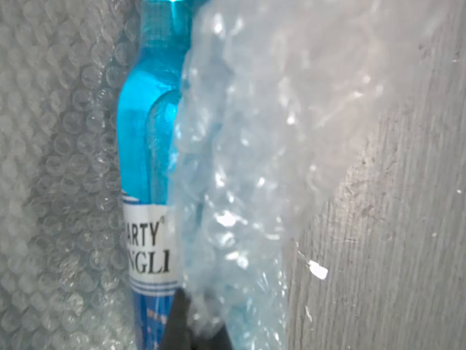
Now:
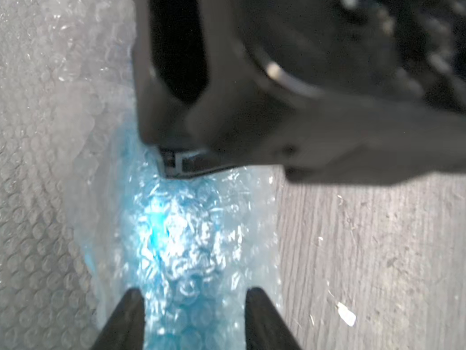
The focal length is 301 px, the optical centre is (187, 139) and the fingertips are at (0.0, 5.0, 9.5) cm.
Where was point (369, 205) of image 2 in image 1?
[343, 153]
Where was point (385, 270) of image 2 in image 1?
[359, 220]
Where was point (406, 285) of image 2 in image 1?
[382, 231]
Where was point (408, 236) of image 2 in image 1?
[387, 181]
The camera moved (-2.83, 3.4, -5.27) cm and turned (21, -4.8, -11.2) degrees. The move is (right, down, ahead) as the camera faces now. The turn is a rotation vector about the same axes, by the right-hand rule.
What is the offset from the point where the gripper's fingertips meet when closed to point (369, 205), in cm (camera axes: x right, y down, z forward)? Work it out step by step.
Same point in image 1: (343, 153)
Lens distortion: small
With the camera's turn undone = (343, 153) rotated by (-21, 4.8, 11.2) degrees = (379, 314)
Parallax in y = 314 - 205 = 109 px
Pixels from centre = 314 - 139 = 175 px
Depth = (focal length * move down - pixels from centre * move ahead) / parallax = (301 * 3.4 - 175 * (-5.27)) / 109 = (1023.4 - (-922.25)) / 109 = 1945.65 / 109 = 17.9 cm
Right of the camera ~ 10.9 cm
Down from the camera ~ 3.7 cm
Offset = (right, down, depth) - fingertips = (10.9, 3.7, 17.9) - (0.0, 5.0, 9.5) = (10.9, -1.3, 8.4) cm
Between the fingers? no
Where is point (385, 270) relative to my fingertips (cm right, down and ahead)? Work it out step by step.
Same point in image 1: (359, 220)
Lens distortion: small
With the camera's turn undone = (359, 220) rotated by (-21, 4.8, 11.2) degrees = (402, 416)
Parallax in y = 416 - 270 = 146 px
Pixels from centre = 416 - 139 = 277 px
Depth = (focal length * move down - pixels from centre * move ahead) / parallax = (301 * 3.4 - 277 * (-5.27)) / 146 = (1023.4 - (-1459.79)) / 146 = 2483.19 / 146 = 17.0 cm
Right of the camera ~ 11.2 cm
Down from the camera ~ 6.9 cm
Offset = (right, down, depth) - fingertips = (11.2, 6.9, 17.0) - (0.0, 5.0, 9.5) = (11.2, 1.9, 7.5) cm
Between the fingers? no
